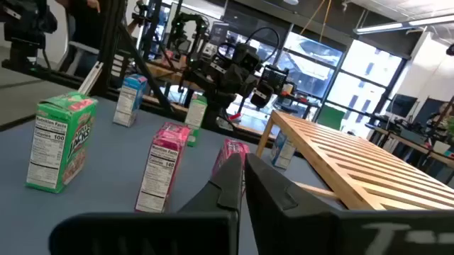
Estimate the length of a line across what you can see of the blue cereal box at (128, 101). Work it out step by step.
Physical size: about 12.9 cm
Endpoints: (121, 124), (138, 74)
Apparent size = sqrt((138 - 121)^2 + (124 - 74)^2) = 53 px
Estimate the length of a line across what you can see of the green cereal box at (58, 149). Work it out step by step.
Physical size: about 13.2 cm
Endpoints: (51, 191), (69, 92)
Apparent size = sqrt((69 - 51)^2 + (191 - 92)^2) = 101 px
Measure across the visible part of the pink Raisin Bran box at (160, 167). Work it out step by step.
Physical size: about 3.9 cm
Endpoints: (146, 163), (175, 172)
Apparent size = sqrt((175 - 146)^2 + (172 - 163)^2) = 30 px
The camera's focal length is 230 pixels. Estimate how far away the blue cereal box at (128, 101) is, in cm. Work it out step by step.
Depth = focal length * physical size / apparent size = 230 * 12.9 / 53 = 56.0 cm
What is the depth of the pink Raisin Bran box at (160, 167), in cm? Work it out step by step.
Depth = focal length * physical size / apparent size = 230 * 3.9 / 30 = 29.9 cm
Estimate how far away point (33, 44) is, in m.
0.69
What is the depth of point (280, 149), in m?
0.66
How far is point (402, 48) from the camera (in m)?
4.24
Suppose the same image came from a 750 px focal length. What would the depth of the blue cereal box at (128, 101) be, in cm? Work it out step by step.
Depth = focal length * physical size / apparent size = 750 * 12.9 / 53 = 182.5 cm
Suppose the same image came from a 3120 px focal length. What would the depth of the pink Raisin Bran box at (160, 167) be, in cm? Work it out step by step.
Depth = focal length * physical size / apparent size = 3120 * 3.9 / 30 = 405.6 cm
